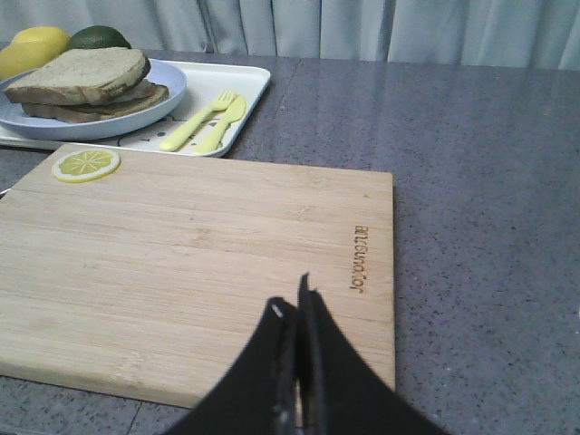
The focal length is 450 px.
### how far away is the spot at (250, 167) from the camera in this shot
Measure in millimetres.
About 416 millimetres

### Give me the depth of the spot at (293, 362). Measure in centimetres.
About 8.8 centimetres

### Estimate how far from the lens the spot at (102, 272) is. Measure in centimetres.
About 30.7 centimetres

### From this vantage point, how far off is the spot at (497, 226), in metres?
About 0.372 metres

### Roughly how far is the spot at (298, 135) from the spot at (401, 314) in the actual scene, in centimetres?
About 26.7 centimetres

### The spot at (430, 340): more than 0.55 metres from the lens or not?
No

